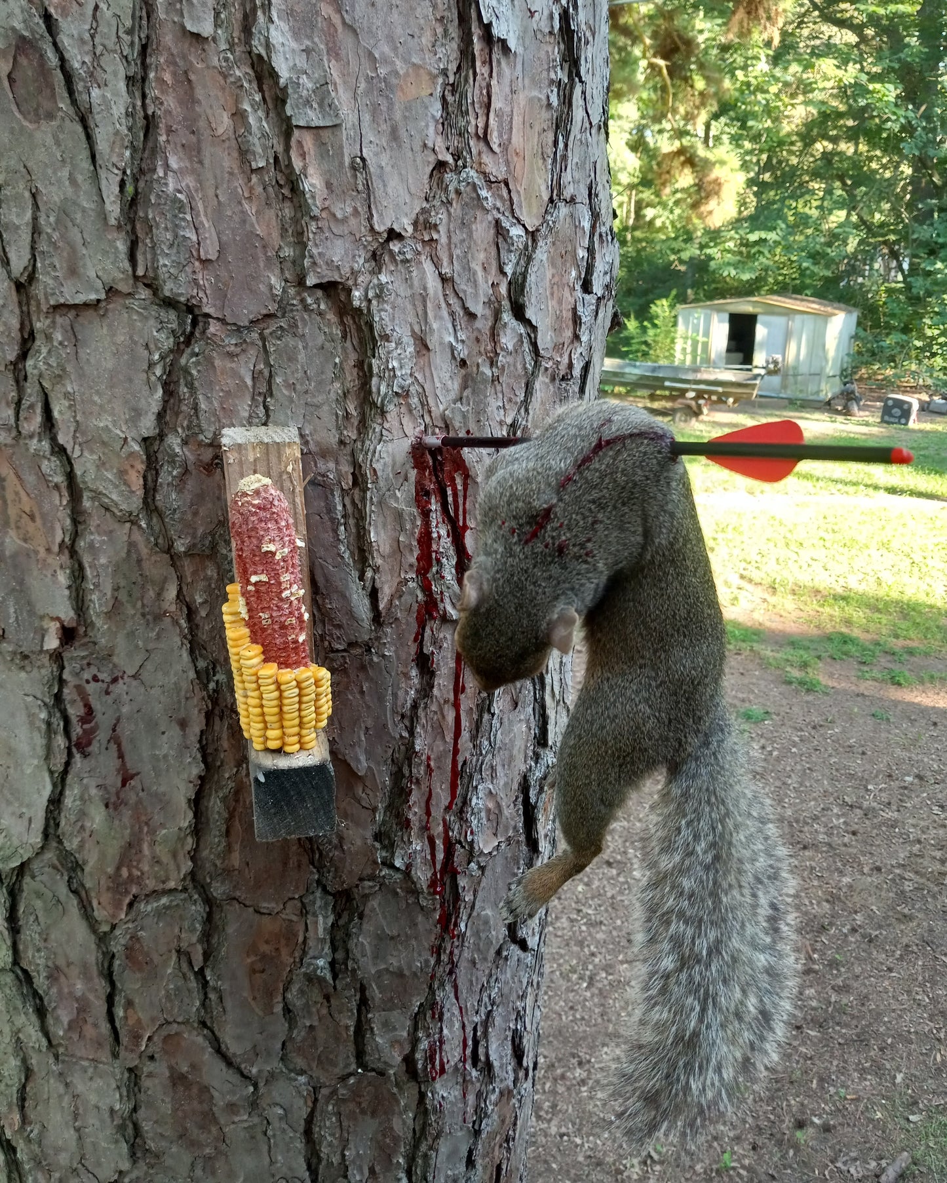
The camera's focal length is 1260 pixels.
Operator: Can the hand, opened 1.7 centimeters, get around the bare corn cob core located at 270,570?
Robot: nope
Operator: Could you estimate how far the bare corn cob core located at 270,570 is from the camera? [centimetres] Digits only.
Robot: 68.5
